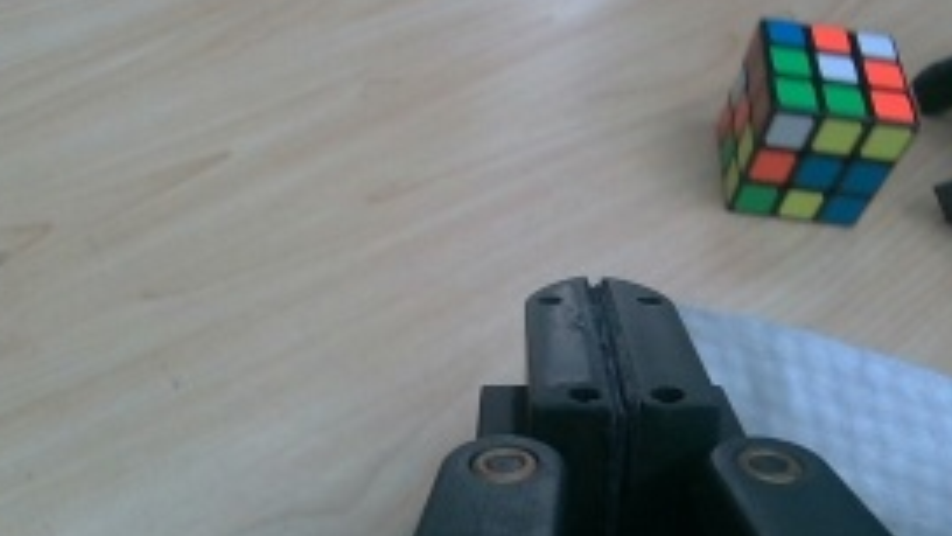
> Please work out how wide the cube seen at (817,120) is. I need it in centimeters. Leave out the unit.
7.6
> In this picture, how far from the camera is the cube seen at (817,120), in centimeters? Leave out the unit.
27.8
